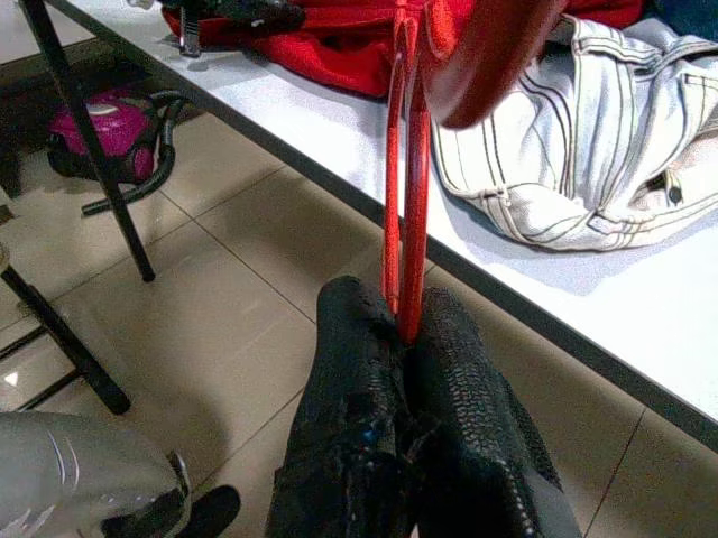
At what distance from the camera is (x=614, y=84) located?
247 mm

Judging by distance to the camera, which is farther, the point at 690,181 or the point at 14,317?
the point at 14,317

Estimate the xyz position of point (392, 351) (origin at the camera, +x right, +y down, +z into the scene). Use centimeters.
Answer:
(0.5, 1.3, 6.8)

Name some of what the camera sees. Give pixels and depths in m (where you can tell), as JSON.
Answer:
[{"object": "striped white garment", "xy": [606, 147], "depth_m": 0.229}, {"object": "pink vacuum cleaner", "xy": [118, 129]}]

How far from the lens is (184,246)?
1.085 m

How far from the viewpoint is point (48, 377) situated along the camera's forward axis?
869 millimetres

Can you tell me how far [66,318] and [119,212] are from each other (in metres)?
0.298

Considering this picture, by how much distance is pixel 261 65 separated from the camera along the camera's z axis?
306 millimetres

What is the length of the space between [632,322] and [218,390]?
2.682 feet

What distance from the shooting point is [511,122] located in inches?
10.03

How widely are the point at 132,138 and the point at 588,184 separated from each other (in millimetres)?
1143

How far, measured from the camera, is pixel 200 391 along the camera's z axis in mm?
876

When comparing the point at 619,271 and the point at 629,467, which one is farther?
the point at 629,467

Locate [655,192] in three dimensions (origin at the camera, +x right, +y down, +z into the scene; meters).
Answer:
(0.144, -0.037, 0.218)

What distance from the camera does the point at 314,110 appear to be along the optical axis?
0.278 metres

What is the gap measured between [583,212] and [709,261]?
2.95 inches

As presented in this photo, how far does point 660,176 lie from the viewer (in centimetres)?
21.9

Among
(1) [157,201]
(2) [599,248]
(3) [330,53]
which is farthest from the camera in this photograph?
(1) [157,201]
